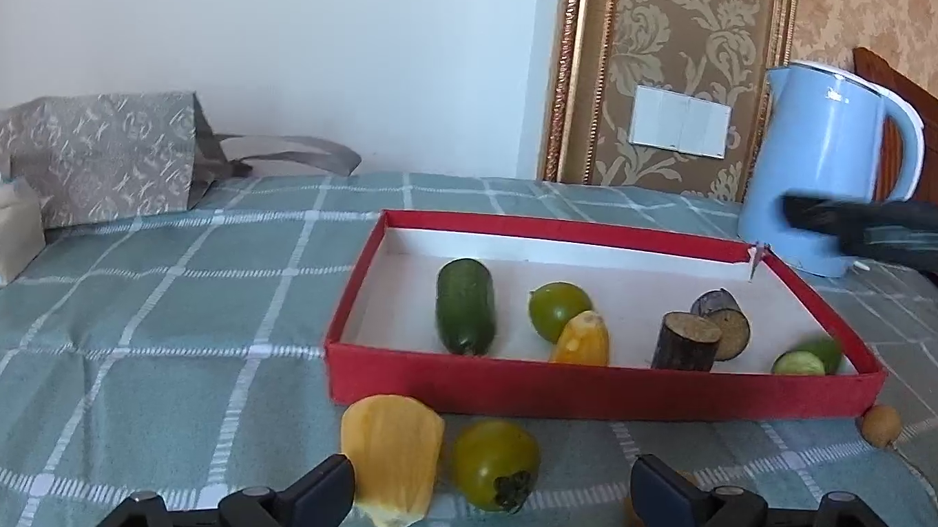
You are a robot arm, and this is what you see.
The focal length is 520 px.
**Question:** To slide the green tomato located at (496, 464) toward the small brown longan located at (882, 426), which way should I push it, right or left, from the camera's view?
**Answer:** right

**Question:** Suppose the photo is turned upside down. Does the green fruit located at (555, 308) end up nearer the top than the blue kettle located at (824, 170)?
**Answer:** yes

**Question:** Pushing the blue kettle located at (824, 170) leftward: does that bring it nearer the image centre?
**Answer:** yes

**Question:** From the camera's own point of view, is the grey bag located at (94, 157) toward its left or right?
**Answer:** left

